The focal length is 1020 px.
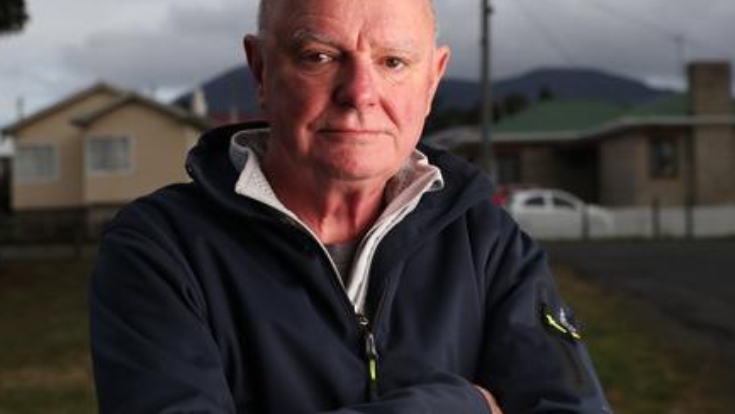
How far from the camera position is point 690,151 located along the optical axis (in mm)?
38693

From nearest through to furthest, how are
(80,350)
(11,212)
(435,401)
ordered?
(435,401) < (80,350) < (11,212)

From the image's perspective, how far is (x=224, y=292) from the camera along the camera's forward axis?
2.00 m

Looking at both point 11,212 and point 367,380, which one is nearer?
point 367,380

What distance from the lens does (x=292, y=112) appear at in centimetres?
199

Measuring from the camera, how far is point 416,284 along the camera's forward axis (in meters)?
2.08

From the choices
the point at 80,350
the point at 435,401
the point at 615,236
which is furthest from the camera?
the point at 615,236

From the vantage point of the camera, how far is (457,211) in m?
2.13

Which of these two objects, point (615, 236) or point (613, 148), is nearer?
point (615, 236)

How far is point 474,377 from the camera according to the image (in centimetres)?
214

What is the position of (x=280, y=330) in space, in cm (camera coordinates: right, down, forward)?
(-17, 23, 195)

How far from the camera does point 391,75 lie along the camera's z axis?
2.00 metres

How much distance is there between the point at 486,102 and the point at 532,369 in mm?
28189

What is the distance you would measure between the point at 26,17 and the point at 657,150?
83.8ft

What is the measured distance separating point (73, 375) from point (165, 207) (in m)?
8.36

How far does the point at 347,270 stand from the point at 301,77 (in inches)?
16.7

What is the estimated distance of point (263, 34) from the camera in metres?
2.02

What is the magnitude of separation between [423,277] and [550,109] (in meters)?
47.8

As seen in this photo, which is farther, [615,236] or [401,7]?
[615,236]

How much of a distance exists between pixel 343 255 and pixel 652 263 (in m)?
20.1

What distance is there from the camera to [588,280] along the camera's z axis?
1810cm

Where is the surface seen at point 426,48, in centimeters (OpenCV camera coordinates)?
(12, -32, 204)

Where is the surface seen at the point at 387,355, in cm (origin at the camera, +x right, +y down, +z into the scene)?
(4, 29, 200)
